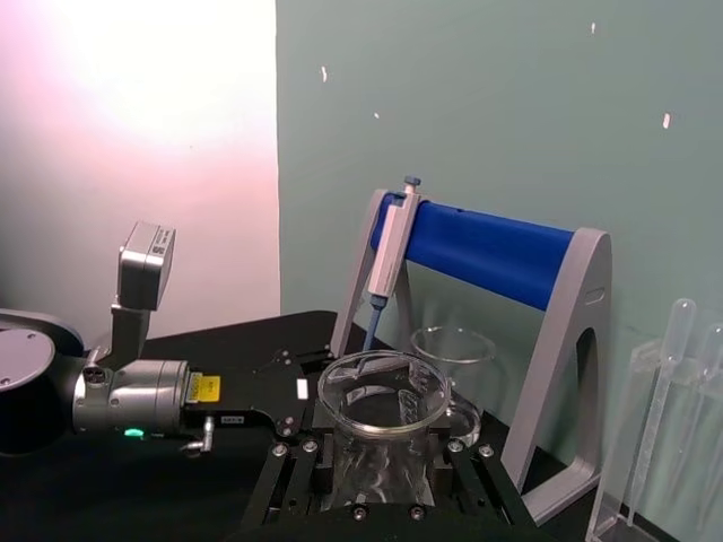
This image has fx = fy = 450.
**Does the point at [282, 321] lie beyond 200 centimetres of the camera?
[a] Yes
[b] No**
[b] No

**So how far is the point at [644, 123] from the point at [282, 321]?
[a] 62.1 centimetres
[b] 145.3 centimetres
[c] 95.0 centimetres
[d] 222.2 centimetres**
[a] 62.1 centimetres

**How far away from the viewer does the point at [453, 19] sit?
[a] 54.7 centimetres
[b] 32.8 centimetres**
[a] 54.7 centimetres

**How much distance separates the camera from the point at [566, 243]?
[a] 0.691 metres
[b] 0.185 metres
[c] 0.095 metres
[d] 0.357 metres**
[d] 0.357 metres

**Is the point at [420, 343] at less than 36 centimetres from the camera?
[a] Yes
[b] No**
[b] No

